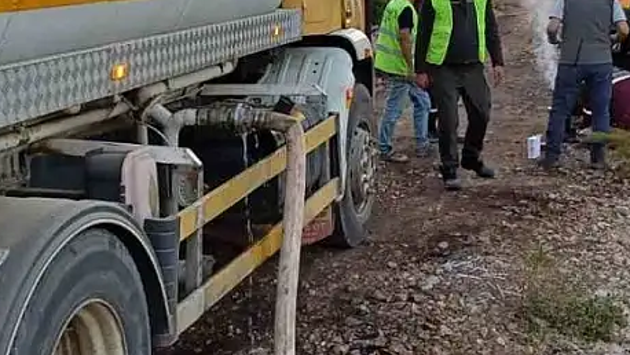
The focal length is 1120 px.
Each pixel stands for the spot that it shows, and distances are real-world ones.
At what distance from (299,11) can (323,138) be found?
0.80m

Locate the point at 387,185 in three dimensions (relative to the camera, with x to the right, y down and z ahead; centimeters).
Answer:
(57, 6, 921)

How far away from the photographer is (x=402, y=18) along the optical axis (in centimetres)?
938

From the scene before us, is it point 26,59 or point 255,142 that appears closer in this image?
point 26,59

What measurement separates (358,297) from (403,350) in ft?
2.79

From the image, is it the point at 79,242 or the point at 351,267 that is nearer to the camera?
the point at 79,242

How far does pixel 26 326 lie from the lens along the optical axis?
3.01m

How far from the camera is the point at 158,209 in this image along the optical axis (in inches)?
174

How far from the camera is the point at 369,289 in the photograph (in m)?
6.43

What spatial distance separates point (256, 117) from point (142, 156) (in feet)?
4.82

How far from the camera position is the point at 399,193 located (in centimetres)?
892

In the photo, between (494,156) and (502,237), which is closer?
(502,237)

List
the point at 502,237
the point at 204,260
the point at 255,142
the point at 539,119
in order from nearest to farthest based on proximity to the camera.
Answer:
the point at 204,260 < the point at 255,142 < the point at 502,237 < the point at 539,119

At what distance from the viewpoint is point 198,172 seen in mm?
4690

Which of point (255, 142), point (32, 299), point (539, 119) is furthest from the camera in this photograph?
point (539, 119)

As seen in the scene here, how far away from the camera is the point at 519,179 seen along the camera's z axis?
367 inches

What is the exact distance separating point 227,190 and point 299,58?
2.08 meters

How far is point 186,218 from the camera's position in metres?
4.42

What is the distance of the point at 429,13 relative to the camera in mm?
8742

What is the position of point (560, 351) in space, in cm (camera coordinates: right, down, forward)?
(113, 81, 550)

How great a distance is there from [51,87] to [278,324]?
63.3 inches

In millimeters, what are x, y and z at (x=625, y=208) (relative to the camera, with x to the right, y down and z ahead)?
(2175, 210, 8367)

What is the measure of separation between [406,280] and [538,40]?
12783 millimetres
